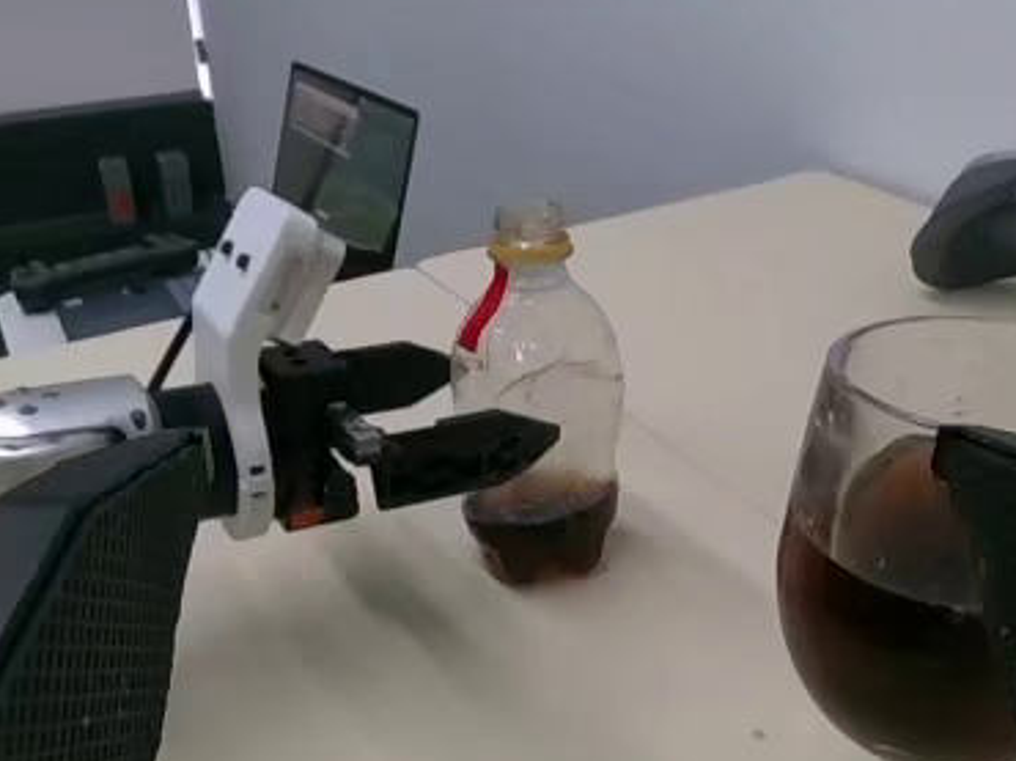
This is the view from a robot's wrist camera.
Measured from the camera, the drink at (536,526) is 42.8 cm away.
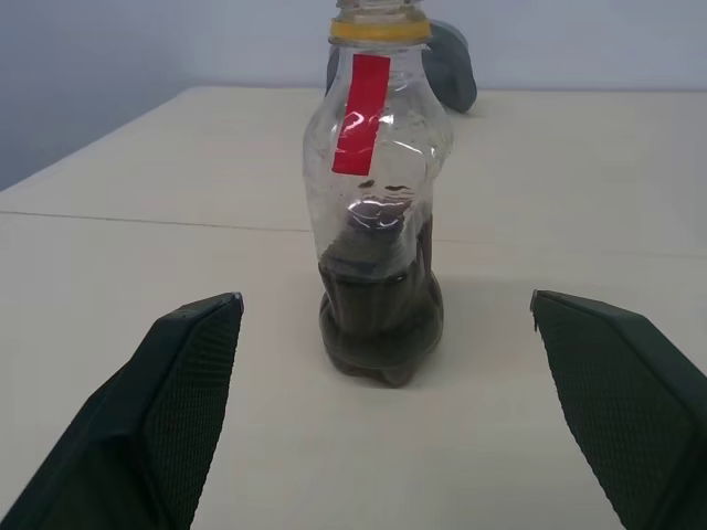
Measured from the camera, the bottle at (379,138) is 14.8 cm away.
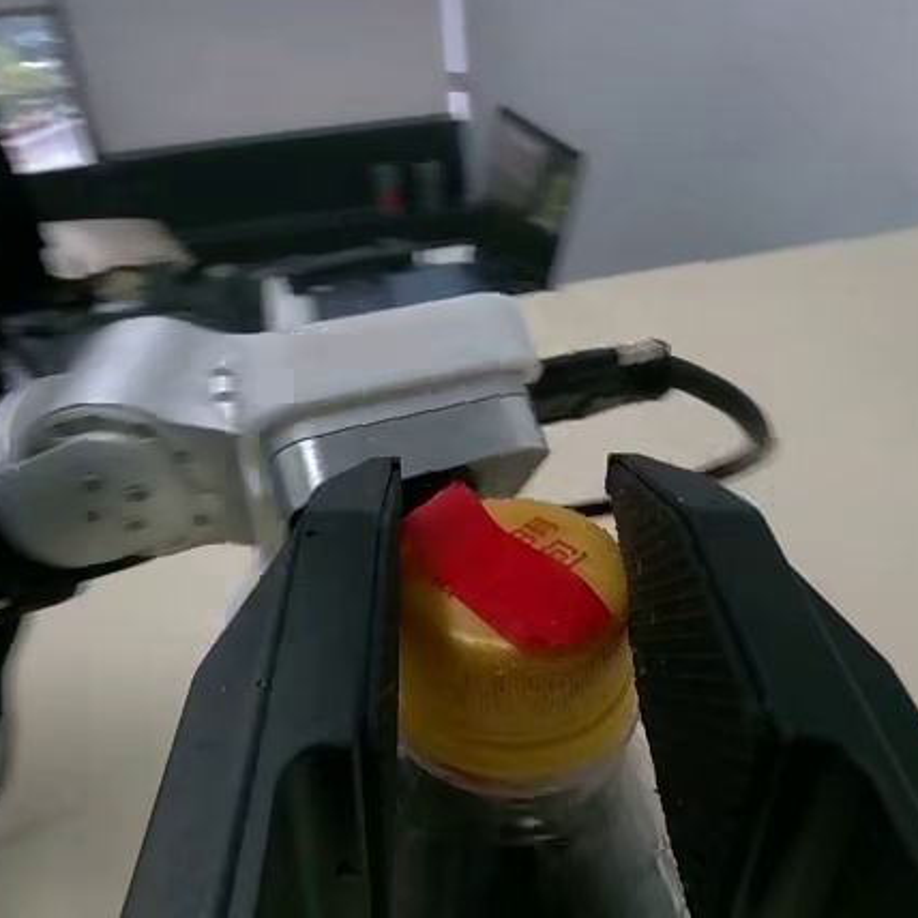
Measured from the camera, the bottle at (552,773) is 9.0 cm away.
